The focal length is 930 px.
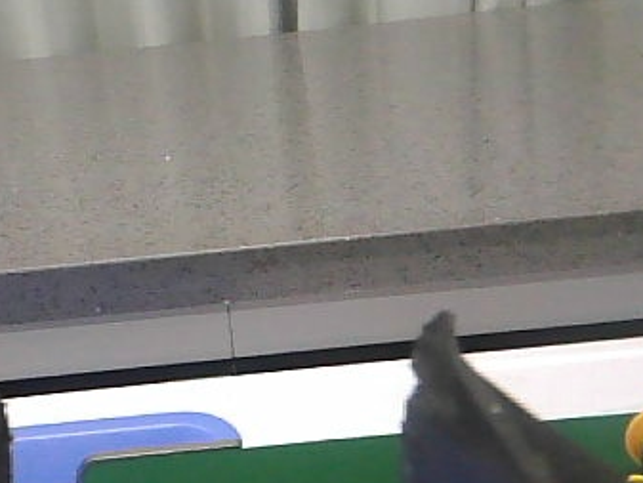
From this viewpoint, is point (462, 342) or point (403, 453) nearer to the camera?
point (403, 453)

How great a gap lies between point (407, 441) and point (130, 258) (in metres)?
0.496

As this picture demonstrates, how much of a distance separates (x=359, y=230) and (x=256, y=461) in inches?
8.48

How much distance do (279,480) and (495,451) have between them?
1.154ft

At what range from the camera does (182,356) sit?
0.640 meters

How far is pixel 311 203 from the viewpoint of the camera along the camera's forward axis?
0.668 metres

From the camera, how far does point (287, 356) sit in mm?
649

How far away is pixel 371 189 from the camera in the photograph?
68.5 centimetres

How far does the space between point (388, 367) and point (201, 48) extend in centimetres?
63.7

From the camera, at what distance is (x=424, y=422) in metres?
0.115

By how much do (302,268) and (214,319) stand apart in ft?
0.230

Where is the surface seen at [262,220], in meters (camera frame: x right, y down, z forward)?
(-0.041, -0.014, 0.644)

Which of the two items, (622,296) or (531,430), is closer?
(531,430)

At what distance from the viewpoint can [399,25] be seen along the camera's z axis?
118.6cm

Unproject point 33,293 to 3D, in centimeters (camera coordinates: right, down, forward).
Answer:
(-18.8, 3.4, 59.6)

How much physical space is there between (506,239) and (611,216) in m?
0.066

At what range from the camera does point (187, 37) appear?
119.3 cm

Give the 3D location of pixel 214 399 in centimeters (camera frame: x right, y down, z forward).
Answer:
(-7.0, 10.5, 61.7)

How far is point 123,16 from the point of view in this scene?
116.9 cm

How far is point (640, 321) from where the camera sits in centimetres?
67.1

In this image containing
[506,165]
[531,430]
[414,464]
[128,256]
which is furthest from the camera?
[506,165]

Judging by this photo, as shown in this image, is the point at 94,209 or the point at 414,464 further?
the point at 94,209

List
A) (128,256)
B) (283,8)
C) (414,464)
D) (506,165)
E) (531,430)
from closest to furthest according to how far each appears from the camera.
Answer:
(531,430), (414,464), (128,256), (506,165), (283,8)
